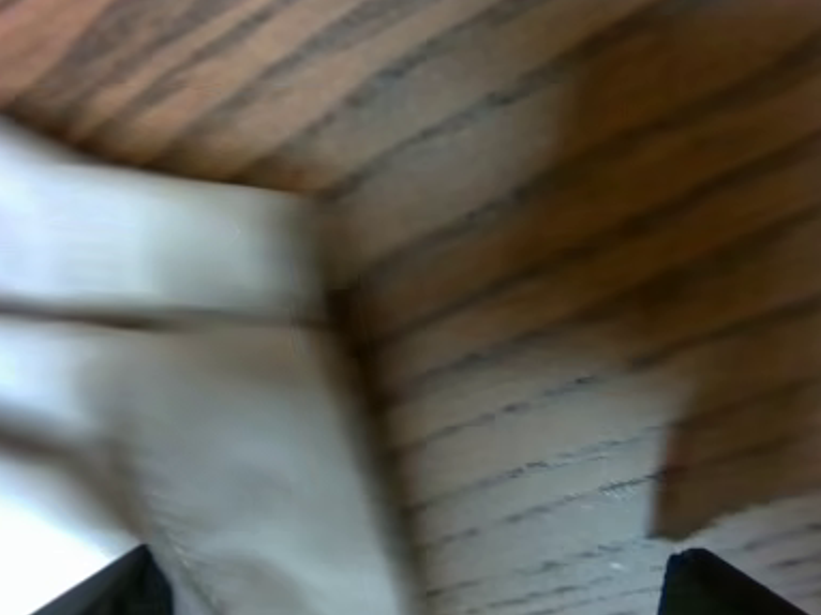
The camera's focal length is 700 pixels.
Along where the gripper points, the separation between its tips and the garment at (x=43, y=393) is 2.6 centimetres.
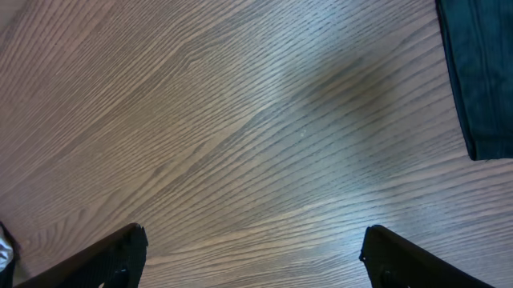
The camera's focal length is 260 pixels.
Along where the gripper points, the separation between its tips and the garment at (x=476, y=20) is 14.7 centimetres.
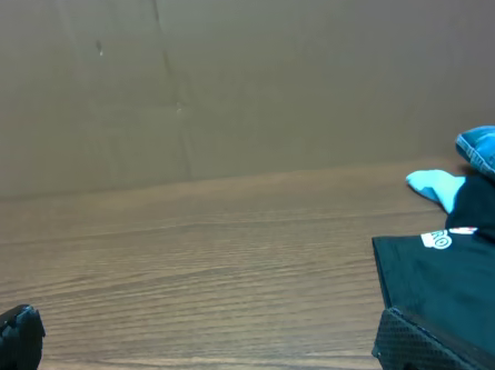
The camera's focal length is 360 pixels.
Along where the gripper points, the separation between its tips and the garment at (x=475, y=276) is 19.1 centimetres.
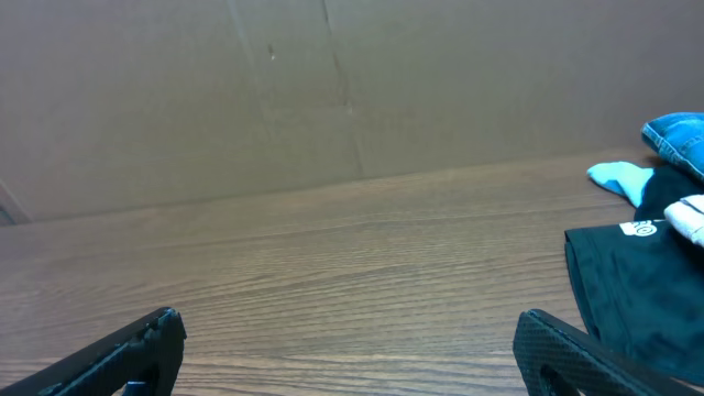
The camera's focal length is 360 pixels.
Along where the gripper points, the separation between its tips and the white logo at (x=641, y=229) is 22.8 centimetres.
